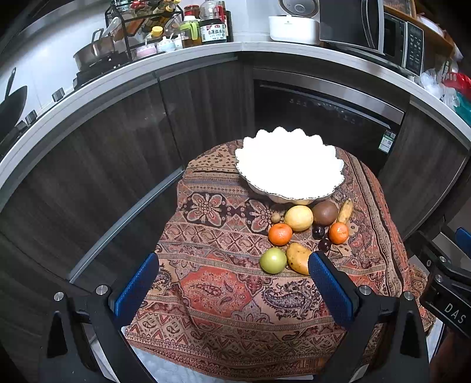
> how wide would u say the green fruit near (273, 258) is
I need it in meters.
Approx. 0.047 meters
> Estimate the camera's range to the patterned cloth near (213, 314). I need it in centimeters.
Approx. 27.3 centimeters
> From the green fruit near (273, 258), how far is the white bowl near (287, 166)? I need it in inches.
Approx. 11.4 inches
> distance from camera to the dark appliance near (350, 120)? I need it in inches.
Approx. 19.4 inches
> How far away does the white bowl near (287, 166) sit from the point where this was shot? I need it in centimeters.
Approx. 49.5 centimeters
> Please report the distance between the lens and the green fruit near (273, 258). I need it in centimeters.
Approx. 29.8 centimeters
